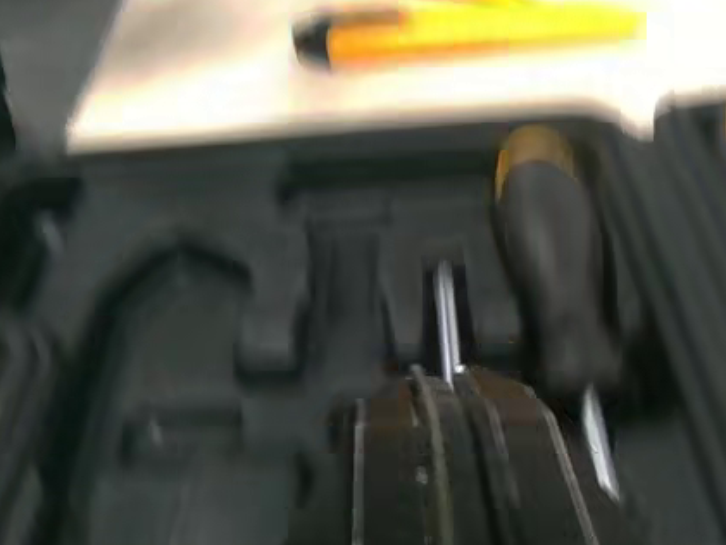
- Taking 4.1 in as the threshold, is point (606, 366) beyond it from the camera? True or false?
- true
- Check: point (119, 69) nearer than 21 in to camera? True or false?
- true
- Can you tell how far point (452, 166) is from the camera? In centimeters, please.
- 19.7 cm
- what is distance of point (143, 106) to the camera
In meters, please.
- 0.278 m
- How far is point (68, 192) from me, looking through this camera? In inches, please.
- 8.0 in
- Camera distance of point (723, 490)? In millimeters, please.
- 117 mm
